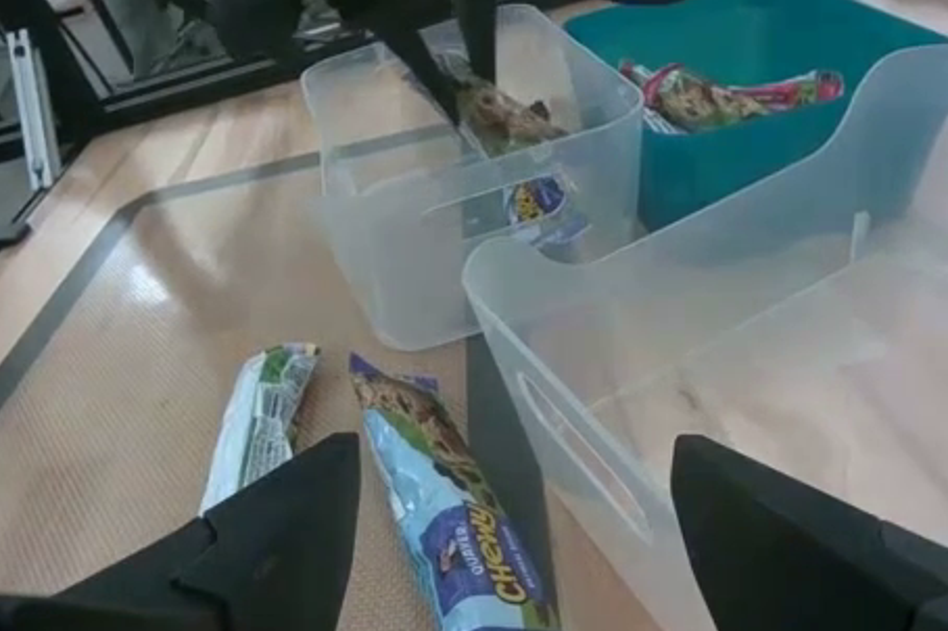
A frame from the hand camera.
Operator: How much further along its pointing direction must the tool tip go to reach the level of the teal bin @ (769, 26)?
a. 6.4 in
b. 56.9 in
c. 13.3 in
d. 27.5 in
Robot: c
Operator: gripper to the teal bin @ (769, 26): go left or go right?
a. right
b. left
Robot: a
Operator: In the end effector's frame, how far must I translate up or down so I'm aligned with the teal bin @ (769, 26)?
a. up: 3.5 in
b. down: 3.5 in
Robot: a
